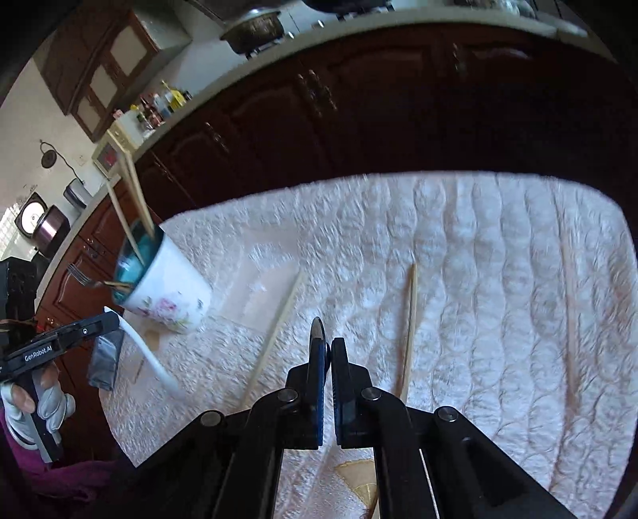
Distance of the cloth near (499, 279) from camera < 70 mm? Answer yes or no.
No.
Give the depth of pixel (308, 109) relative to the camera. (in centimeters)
61.4 cm.
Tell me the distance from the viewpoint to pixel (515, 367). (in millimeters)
139 mm.
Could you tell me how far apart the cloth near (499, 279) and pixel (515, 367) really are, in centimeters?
7.6 cm.
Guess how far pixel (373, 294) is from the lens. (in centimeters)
22.9 cm.
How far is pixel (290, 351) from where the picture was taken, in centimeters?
23.1 cm.
